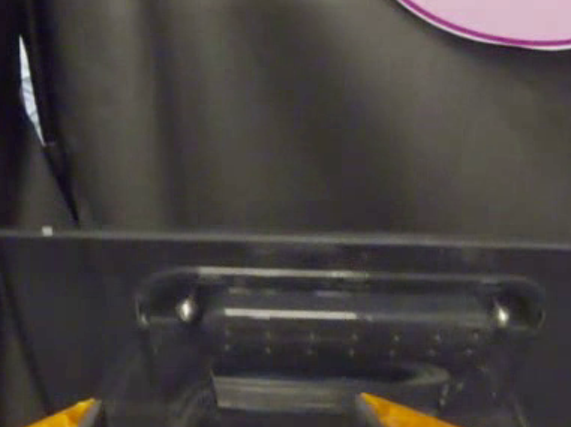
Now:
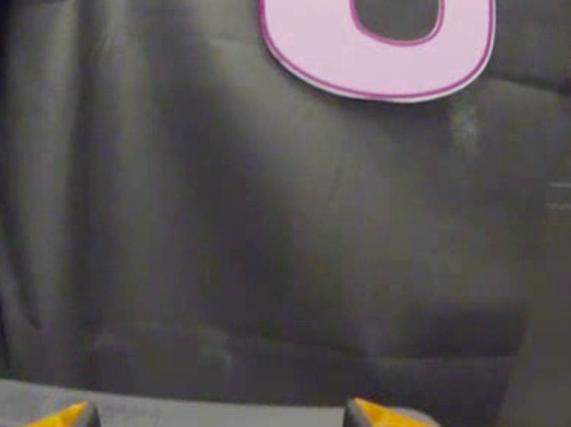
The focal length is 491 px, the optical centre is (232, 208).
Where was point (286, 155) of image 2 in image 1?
[411, 113]
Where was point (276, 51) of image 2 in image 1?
out of view
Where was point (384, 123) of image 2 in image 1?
[520, 73]
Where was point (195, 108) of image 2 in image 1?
[300, 61]
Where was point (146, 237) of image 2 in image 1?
[257, 206]
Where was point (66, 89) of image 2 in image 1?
[141, 57]
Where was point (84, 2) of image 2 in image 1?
out of view
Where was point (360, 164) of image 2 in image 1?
[492, 122]
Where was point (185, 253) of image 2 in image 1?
[300, 220]
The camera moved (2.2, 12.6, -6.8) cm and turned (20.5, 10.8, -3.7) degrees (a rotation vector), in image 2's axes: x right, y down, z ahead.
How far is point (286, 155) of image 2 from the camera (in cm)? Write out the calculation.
Same point in image 1: (411, 113)
Lens distortion: too large to triangulate
Depth: about 50.0 cm
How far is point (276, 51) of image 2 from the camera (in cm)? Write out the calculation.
Same point in image 1: out of view, so can't triangulate
Depth: about 49.1 cm
